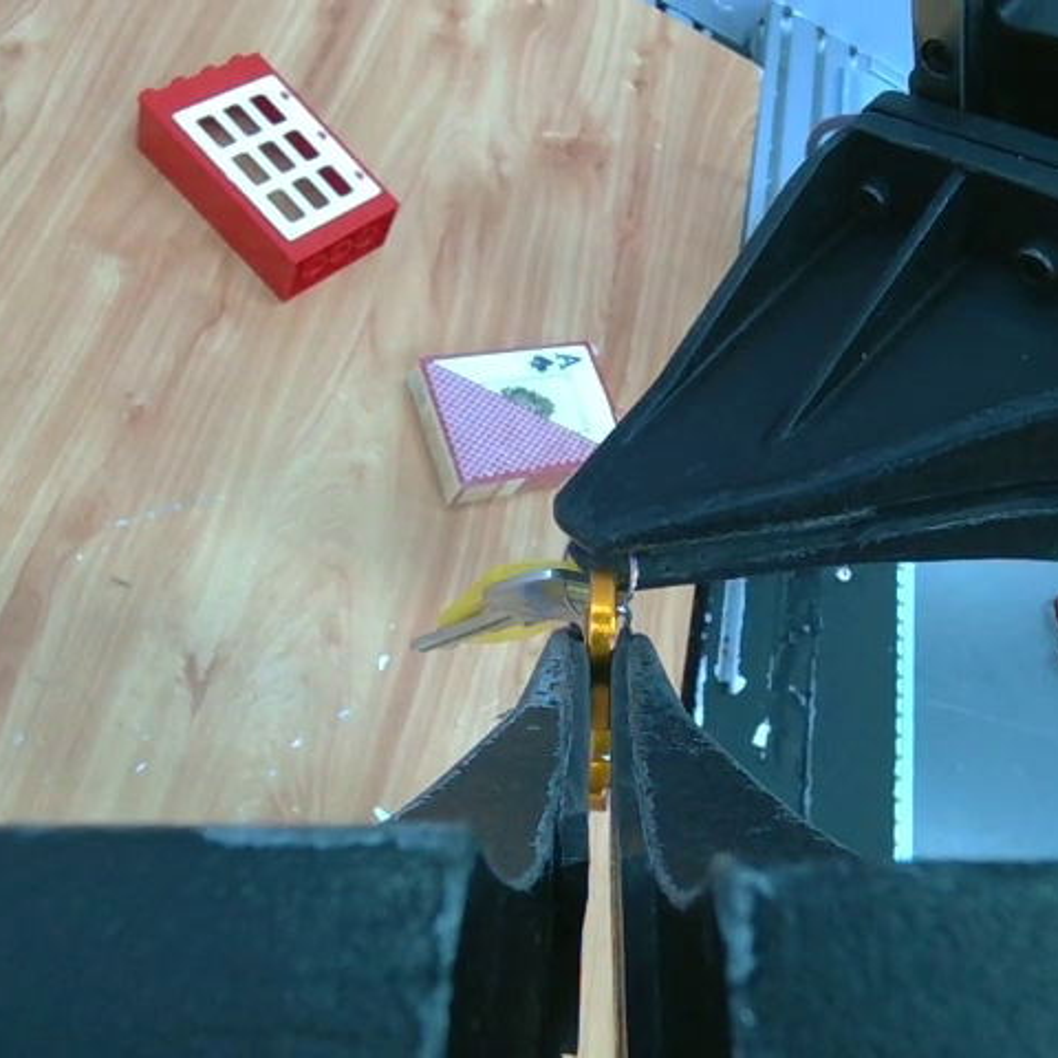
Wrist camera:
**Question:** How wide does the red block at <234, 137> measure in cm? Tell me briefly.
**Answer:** Approximately 6.7 cm.

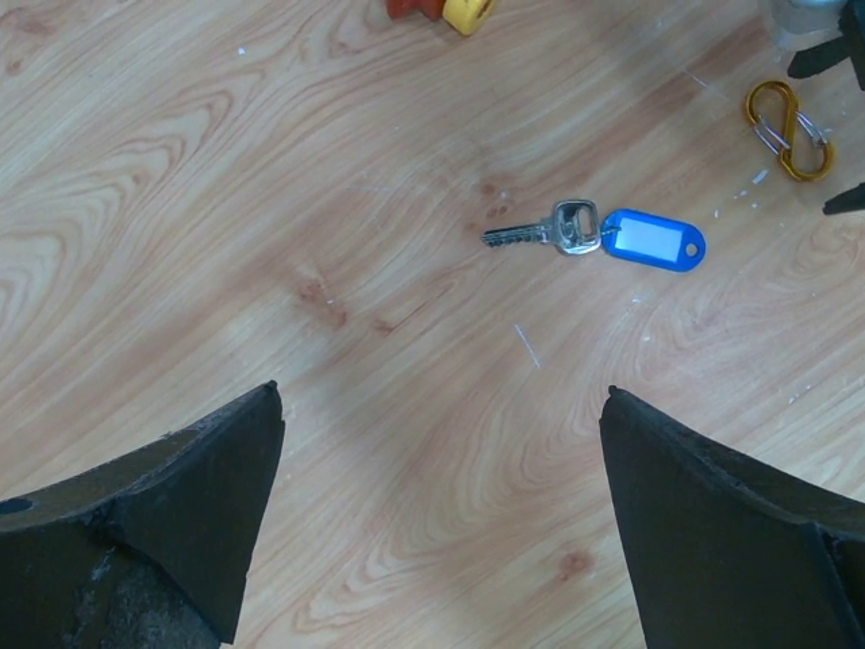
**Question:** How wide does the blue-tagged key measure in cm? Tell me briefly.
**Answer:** Approximately 2.3 cm.

